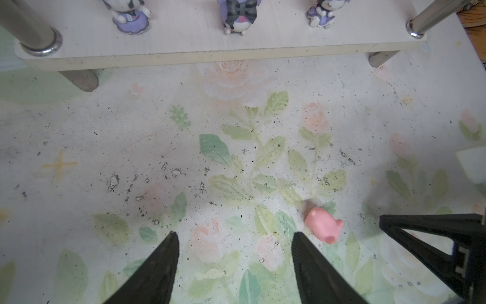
The vector from the yellow cross located at 56,165 to the pink pig located at 324,226 has a length of 32.0 cm.
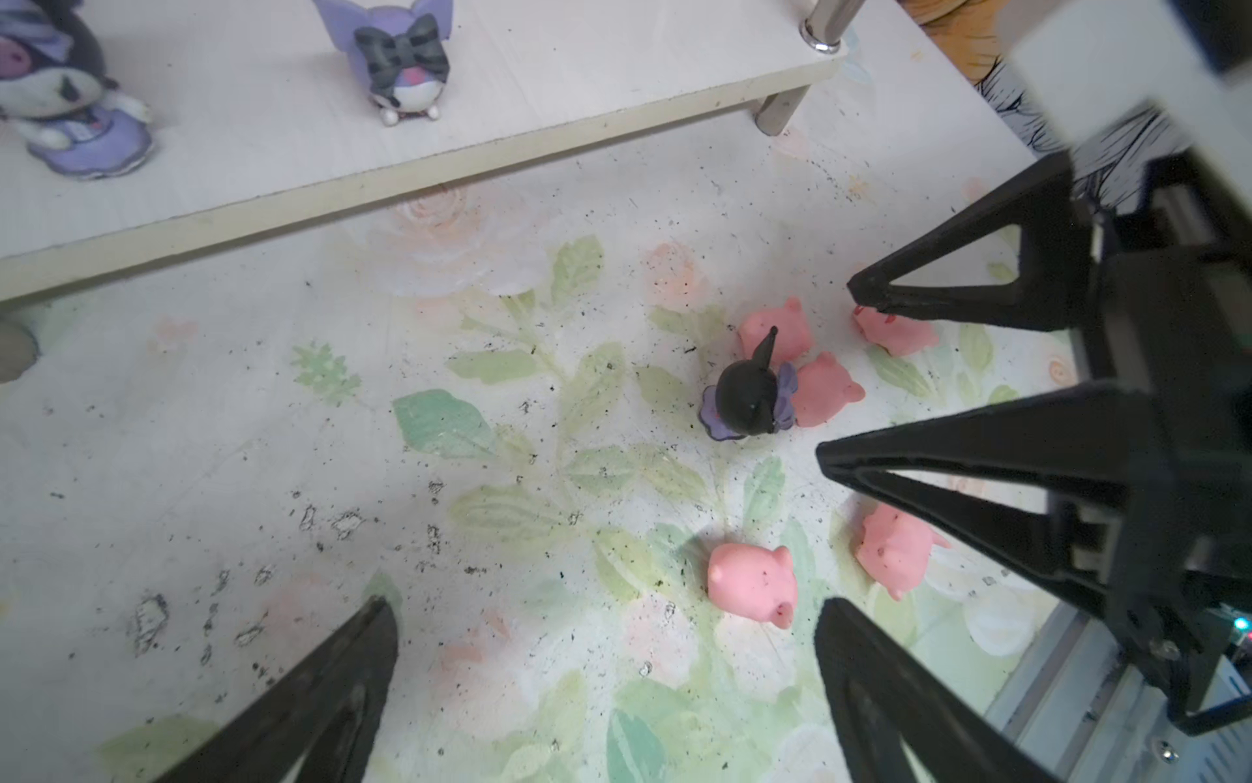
The vector from the lavender toy located at 388,39 to the pink pig located at 754,591 has a length of 25.3 cm.
